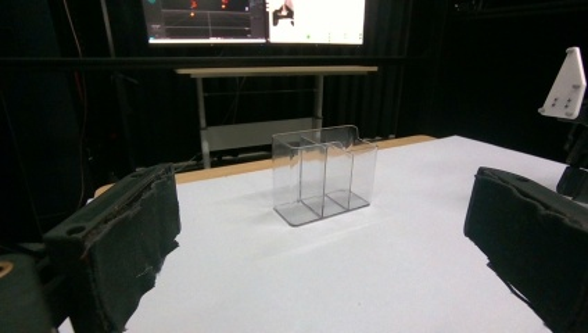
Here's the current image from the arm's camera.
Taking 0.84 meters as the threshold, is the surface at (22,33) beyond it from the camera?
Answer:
Yes.
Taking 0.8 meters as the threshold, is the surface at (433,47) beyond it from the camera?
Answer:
Yes.
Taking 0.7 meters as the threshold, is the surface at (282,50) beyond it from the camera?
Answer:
Yes.
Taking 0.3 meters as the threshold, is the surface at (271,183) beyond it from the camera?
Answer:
Yes.
